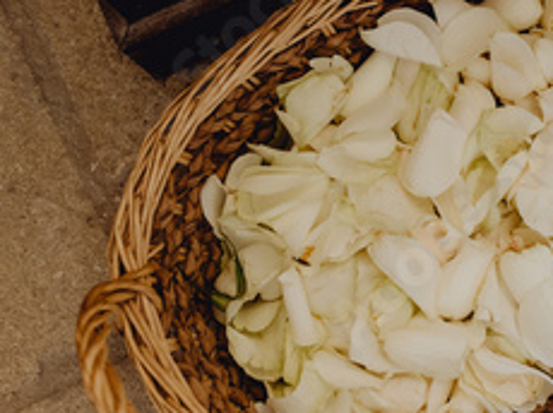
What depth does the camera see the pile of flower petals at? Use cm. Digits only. 77.1
